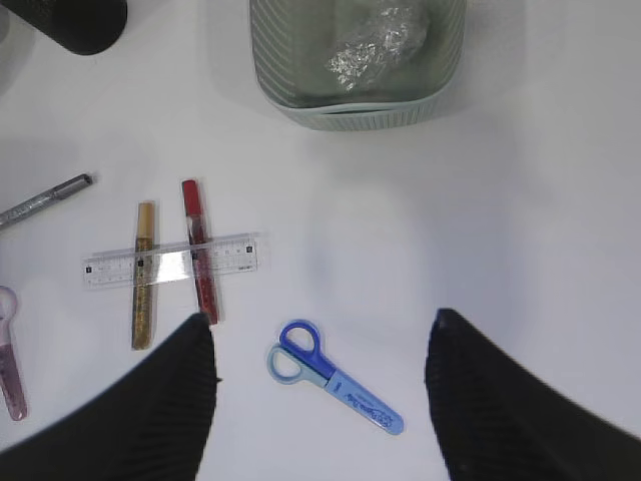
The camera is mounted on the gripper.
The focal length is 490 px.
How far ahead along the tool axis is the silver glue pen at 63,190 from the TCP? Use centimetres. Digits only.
34.4
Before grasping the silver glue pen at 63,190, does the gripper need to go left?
yes
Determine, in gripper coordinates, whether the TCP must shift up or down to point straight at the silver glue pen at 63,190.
down
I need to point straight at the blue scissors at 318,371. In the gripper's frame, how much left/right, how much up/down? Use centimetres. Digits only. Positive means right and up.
0.4, -20.8
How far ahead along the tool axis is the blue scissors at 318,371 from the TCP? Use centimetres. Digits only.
21.9
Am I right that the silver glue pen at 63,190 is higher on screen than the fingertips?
yes
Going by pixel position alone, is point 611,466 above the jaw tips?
no
